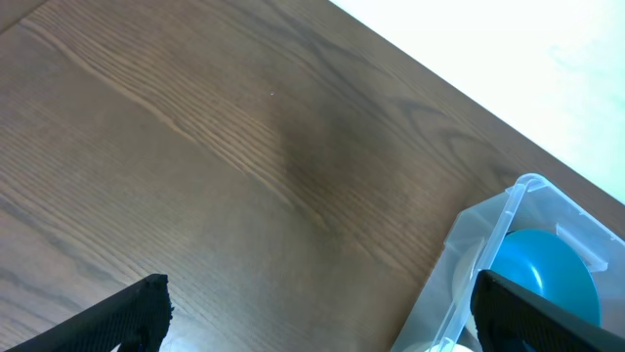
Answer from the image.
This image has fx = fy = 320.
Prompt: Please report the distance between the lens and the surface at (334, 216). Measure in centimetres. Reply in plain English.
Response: The surface at (334, 216) sits 45.4 cm from the camera.

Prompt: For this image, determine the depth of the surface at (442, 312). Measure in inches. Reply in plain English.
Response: From where the picture was taken, the surface at (442, 312) is about 14.5 in away.

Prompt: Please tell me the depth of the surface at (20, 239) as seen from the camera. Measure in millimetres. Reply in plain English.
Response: The camera sees the surface at (20, 239) at a depth of 361 mm.

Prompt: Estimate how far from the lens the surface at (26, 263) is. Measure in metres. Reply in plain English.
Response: The surface at (26, 263) lies at roughly 0.355 m from the camera.

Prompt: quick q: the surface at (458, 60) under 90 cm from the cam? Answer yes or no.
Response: yes

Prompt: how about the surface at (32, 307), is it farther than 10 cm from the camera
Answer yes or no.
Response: yes

